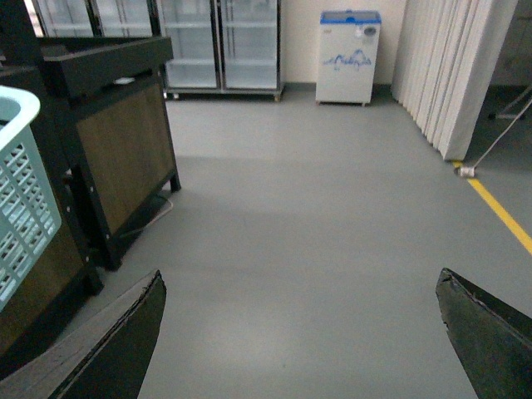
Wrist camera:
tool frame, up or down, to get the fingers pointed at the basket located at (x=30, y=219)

Down.

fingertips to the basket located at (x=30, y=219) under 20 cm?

No.

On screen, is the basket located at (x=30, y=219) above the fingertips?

Yes.

